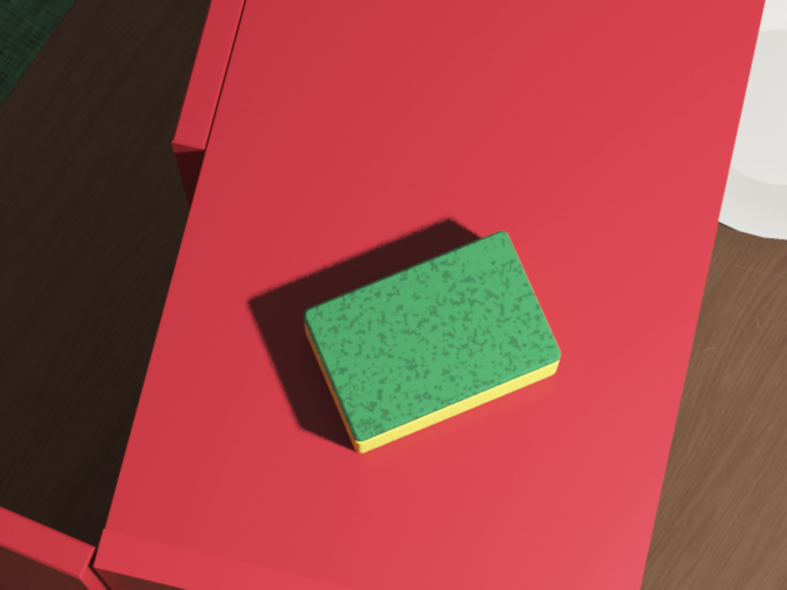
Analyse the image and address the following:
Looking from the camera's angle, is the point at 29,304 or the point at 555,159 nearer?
the point at 555,159

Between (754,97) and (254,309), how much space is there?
2.517 feet

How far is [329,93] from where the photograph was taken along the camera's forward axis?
1030 millimetres

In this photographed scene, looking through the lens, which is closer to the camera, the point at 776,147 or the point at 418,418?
the point at 418,418

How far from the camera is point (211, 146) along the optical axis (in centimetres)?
102.4

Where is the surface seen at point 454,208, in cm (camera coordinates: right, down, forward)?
(2.5, -3.5, 101.8)

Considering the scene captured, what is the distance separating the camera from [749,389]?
1654 millimetres

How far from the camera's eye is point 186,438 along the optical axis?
3.264 feet

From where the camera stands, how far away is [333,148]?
102.4 centimetres

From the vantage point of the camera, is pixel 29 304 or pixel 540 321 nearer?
pixel 540 321

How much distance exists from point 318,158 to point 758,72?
29.21 inches

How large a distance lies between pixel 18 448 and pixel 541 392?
0.713 metres

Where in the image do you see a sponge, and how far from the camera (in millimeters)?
(431, 341), 974 millimeters

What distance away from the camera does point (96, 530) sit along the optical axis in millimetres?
1628

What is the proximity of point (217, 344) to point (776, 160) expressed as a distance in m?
0.768

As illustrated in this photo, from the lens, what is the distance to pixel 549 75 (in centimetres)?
103.2

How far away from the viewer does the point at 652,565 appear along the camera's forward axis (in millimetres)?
1625

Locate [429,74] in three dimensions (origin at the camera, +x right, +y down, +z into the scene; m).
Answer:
(0.015, -0.091, 1.032)
